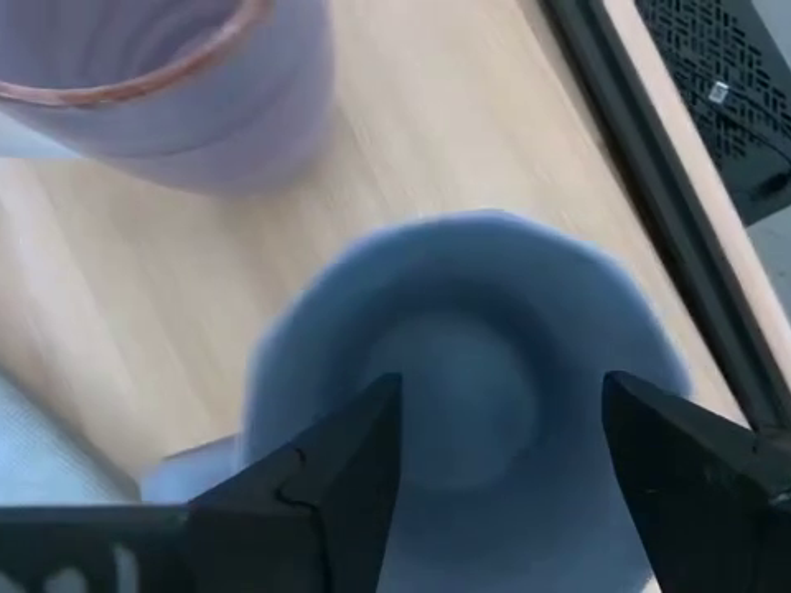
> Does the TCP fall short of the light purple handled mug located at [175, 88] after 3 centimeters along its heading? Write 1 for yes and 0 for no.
0
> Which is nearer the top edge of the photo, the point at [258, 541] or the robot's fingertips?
the robot's fingertips
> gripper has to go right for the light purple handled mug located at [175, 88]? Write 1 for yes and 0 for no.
0
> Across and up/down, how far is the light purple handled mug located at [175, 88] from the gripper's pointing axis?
left: 6.5 centimeters / up: 5.8 centimeters
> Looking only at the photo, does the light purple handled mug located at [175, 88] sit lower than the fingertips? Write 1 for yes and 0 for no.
0
